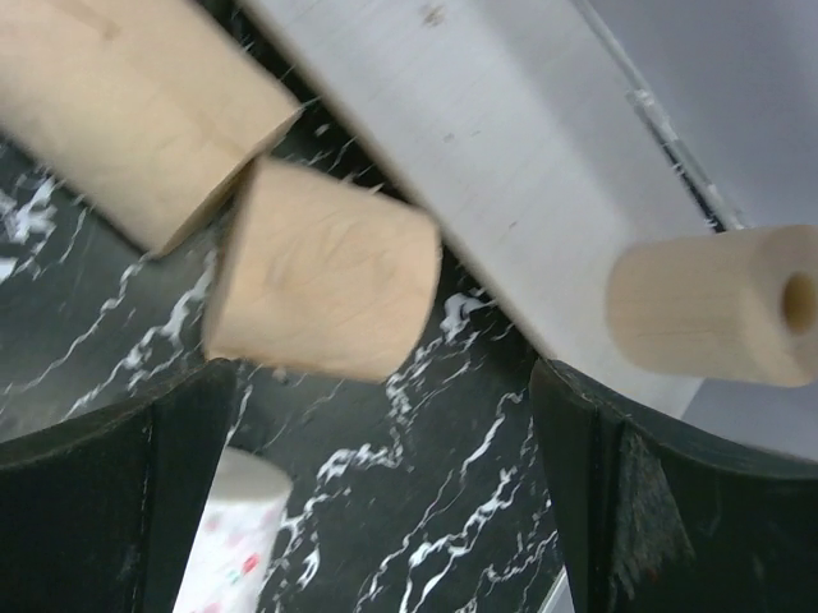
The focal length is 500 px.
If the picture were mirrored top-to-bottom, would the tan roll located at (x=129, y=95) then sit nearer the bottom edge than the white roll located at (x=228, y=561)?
yes

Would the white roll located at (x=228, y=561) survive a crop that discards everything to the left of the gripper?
no

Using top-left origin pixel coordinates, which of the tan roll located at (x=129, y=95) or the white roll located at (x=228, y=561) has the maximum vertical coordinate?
the white roll

